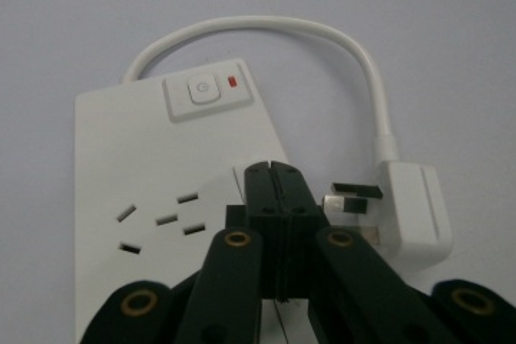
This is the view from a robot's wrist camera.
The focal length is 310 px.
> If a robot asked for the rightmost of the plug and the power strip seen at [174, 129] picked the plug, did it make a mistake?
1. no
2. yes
1
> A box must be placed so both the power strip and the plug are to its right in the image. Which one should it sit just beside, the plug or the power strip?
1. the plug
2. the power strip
2
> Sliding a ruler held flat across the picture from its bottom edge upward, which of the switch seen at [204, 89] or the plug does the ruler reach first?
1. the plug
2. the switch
1
